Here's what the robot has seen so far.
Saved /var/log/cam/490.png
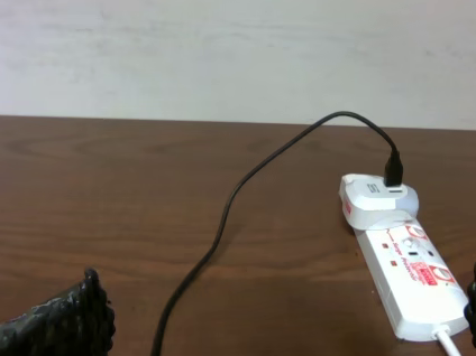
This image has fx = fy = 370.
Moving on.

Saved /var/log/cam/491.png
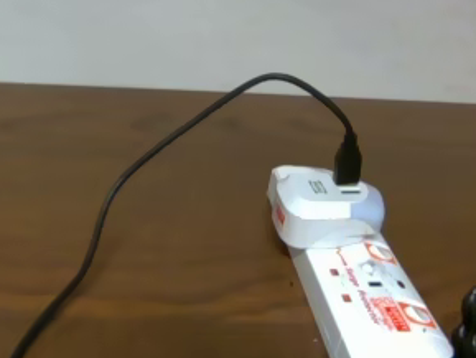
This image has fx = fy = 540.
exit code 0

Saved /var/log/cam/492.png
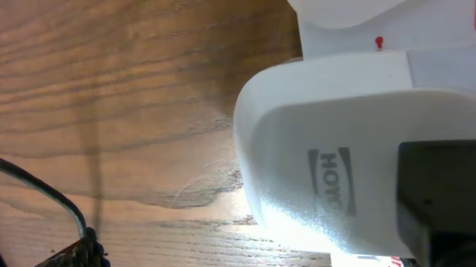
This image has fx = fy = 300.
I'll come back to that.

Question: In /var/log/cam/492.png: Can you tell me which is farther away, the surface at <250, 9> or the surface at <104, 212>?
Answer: The surface at <104, 212>, I'd say.

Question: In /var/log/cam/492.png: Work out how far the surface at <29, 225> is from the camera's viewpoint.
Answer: Maybe 22.1cm.

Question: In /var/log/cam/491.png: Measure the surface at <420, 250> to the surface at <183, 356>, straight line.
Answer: Roughly 20.6cm in a straight line.

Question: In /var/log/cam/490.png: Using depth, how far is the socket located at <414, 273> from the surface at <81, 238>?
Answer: About 30.6cm.

